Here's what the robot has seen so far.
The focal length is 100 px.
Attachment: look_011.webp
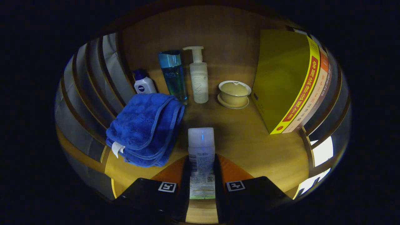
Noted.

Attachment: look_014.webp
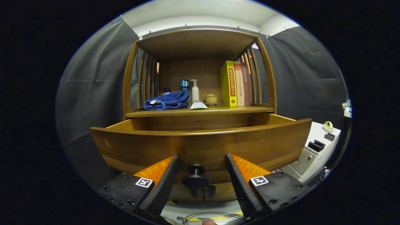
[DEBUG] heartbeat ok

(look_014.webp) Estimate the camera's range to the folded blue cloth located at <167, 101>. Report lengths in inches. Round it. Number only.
15
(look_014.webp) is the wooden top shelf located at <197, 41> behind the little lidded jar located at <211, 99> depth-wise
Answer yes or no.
no
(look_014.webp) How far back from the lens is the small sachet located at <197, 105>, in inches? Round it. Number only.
14
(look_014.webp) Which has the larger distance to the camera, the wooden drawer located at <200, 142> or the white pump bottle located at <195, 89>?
white pump bottle
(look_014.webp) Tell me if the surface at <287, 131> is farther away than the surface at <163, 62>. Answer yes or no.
no
